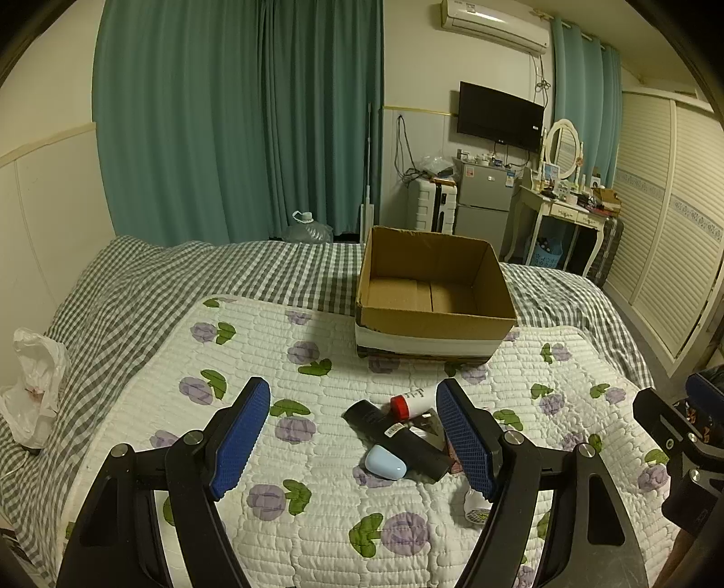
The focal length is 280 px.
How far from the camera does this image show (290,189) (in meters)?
2.15

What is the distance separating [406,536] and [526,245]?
2.32 metres

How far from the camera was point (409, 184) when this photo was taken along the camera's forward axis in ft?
6.08

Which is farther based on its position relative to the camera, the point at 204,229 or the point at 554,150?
the point at 554,150

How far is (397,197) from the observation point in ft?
6.92

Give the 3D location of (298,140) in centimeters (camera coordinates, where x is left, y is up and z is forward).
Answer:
(42.0, 134.7, 189.8)

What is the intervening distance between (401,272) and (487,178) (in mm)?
1556

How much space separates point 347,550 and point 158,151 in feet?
4.54

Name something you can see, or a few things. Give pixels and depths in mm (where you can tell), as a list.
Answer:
- flowered quilt [281,344]: 419 mm
- grey checked sheet [136,290]: 456 mm
- light blue case [386,462]: 277 mm
- crumpled white plastic bag [32,389]
- red cap [400,408]: 339 mm
- open cardboard box [435,294]: 505 mm

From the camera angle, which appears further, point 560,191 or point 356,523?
point 560,191

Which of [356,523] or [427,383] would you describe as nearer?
[356,523]

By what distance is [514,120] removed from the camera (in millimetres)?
1492

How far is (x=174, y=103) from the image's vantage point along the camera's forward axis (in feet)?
2.67

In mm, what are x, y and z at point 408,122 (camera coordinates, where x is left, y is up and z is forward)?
(-432, 1422, 1732)

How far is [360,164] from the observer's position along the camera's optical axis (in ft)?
6.62

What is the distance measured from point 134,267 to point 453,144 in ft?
7.05

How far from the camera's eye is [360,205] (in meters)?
2.22

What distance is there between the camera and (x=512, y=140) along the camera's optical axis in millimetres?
1600
